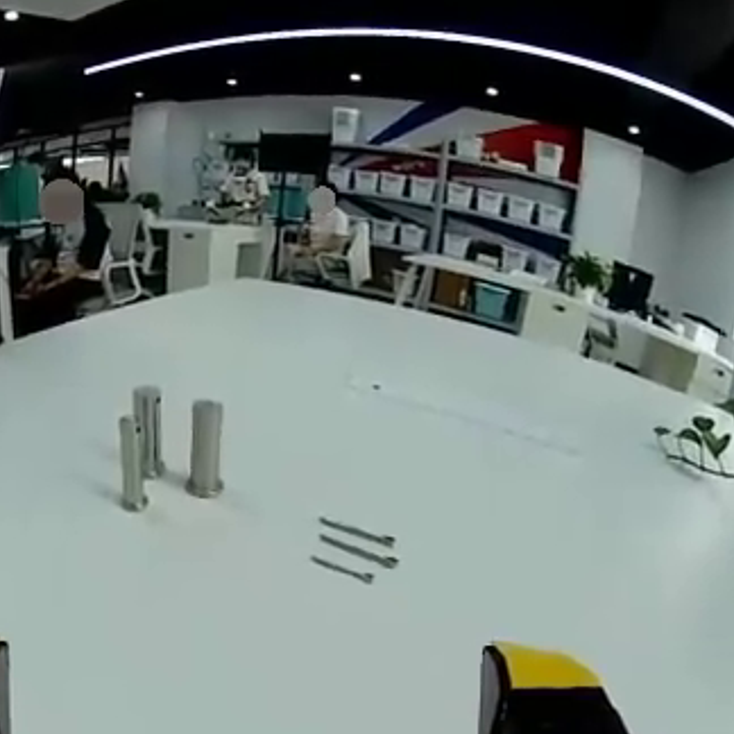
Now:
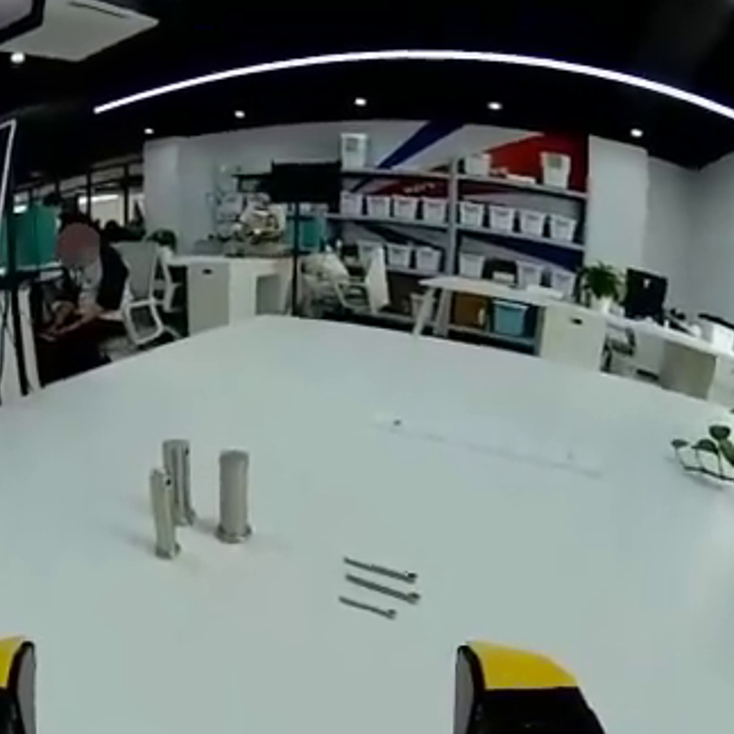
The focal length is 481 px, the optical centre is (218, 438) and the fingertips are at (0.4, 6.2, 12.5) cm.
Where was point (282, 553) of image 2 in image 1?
[254, 510]
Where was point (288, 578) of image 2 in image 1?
[261, 536]
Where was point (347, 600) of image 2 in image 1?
[321, 561]
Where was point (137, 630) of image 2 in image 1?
[101, 587]
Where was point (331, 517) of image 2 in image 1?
[308, 478]
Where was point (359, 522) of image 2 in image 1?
[336, 483]
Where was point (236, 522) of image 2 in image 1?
[208, 476]
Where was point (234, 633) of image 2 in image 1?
[203, 591]
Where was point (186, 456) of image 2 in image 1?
[158, 405]
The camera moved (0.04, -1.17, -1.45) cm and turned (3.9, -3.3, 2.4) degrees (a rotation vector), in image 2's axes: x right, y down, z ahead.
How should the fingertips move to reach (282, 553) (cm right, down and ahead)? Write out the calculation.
Match in image 1: (254, 510)
Lens distortion: too large to triangulate
Depth ≈ 32.8 cm
Right of the camera ≈ 4.4 cm
Down from the camera ≈ 8.1 cm
From the fingertips = (right, down, depth) - fingertips = (4.4, 8.1, 32.8) - (0.4, 6.2, 12.5) = (4.0, 1.9, 20.3) cm
Is that point where the fingertips would close? no
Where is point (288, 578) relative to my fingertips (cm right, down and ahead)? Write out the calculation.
Match in image 1: (261, 536)
Lens distortion: small
With the camera's turn undone = (261, 536) rotated by (-3.9, 3.3, -2.4) degrees = (295, 569)
Disparity in y = 569 - 578 = -9 px, too small to triangulate
Depth ≈ 30.2 cm
Right of the camera ≈ 4.6 cm
Down from the camera ≈ 9.1 cm
From the fingertips = (right, down, depth) - fingertips = (4.6, 9.1, 30.2) - (0.4, 6.2, 12.5) = (4.2, 2.9, 17.7) cm
Is that point where the fingertips would close? no
